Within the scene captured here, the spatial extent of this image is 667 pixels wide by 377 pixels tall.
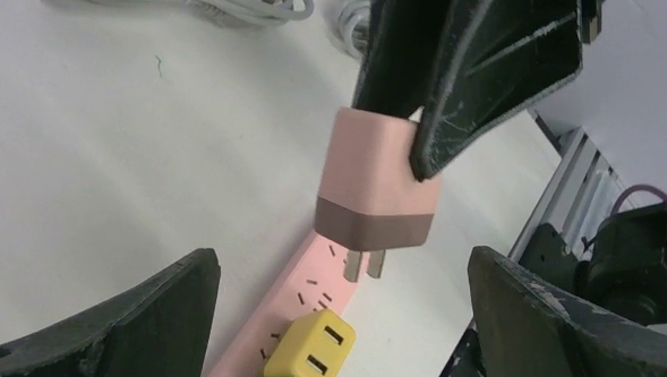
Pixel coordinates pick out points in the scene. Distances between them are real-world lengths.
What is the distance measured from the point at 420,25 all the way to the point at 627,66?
0.522 metres

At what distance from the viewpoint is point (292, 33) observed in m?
0.423

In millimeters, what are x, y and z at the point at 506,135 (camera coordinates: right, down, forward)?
(196, -60, 548)

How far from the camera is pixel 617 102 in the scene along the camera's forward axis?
0.615 m

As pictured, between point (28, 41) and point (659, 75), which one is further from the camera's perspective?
point (659, 75)

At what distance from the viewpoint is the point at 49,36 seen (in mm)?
307

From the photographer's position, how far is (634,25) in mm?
557

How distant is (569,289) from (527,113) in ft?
0.854

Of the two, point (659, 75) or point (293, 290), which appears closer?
point (293, 290)

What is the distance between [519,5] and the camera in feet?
0.560

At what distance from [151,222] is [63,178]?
0.174 feet

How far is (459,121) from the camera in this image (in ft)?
0.540

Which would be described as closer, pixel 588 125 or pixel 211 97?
pixel 211 97

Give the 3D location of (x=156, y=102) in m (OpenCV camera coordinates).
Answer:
(-0.117, -0.057, 0.330)

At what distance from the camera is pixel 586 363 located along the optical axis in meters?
0.075

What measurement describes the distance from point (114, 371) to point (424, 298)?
335 millimetres

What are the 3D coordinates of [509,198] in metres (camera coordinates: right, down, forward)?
(0.184, 0.011, 0.507)

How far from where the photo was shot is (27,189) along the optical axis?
10.60 inches

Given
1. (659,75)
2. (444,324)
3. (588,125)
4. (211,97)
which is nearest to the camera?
(211,97)

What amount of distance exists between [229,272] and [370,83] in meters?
0.181

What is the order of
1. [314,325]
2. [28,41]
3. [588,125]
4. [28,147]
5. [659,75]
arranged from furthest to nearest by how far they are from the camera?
[588,125], [659,75], [28,41], [28,147], [314,325]

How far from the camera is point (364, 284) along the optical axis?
0.367 meters

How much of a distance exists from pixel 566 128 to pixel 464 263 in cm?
34.0
